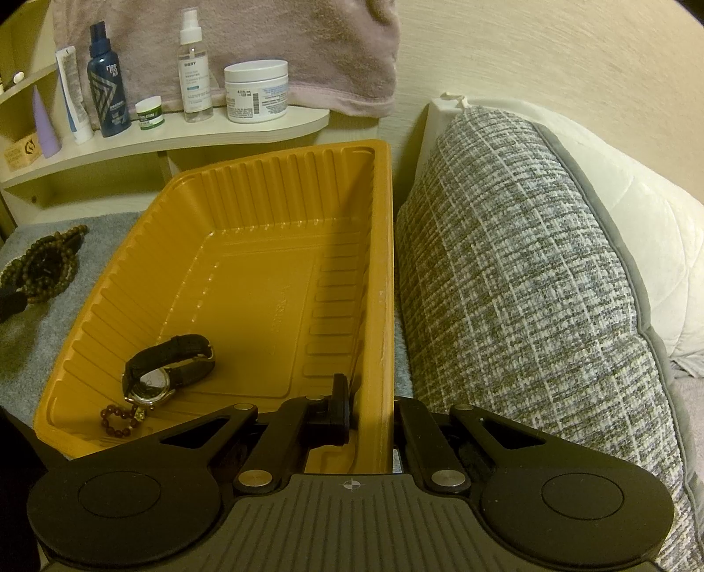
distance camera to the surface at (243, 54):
25.3 centimetres
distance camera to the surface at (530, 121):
19.6 centimetres
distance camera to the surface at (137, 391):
16.6 centimetres
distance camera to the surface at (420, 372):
21.1 centimetres
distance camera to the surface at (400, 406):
9.3 centimetres
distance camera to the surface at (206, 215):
27.8 centimetres
